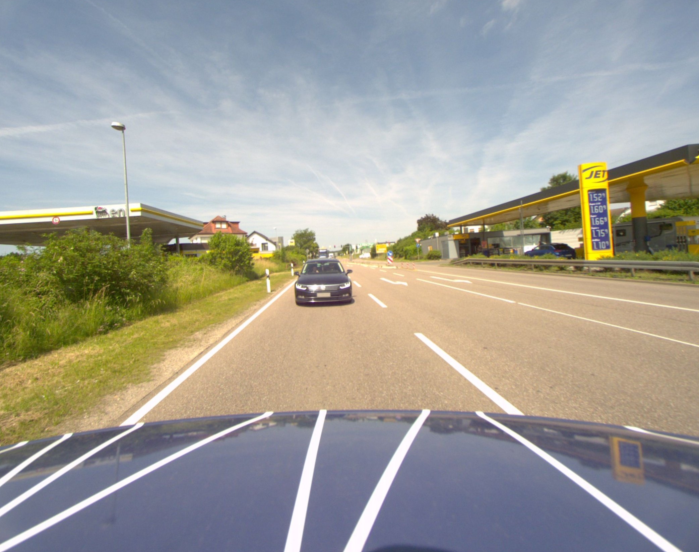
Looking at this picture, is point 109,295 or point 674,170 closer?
point 109,295

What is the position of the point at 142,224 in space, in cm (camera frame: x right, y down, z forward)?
(-1911, -473, 2609)

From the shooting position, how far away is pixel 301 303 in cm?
928

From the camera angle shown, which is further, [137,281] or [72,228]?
[72,228]

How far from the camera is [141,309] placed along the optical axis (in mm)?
8539

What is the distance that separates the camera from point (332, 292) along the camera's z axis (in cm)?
929

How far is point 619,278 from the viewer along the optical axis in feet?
46.7

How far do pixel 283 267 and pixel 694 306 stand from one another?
31.7 m

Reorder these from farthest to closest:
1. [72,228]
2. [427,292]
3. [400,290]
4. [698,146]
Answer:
[72,228] > [698,146] > [400,290] > [427,292]

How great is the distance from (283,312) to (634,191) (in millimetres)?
25475

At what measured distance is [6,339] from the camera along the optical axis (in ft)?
16.5

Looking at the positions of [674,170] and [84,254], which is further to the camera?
[674,170]

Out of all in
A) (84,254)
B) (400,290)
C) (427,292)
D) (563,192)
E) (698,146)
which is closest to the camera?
(84,254)

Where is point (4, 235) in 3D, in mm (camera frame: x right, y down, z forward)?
(-34494, -3976, 27263)

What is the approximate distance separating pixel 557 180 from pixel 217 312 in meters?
68.5

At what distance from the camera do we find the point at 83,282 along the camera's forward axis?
7.17 m

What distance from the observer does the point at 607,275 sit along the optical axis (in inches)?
595

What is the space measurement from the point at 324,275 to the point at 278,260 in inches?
1200

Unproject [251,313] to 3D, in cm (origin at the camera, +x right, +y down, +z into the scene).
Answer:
(-312, 117, 937)

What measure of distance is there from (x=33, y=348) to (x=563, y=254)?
1184 inches

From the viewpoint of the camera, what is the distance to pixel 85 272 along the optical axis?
7081mm

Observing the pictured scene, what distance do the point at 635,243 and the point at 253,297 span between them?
25.6 m

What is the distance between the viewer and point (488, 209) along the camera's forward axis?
33.7 m
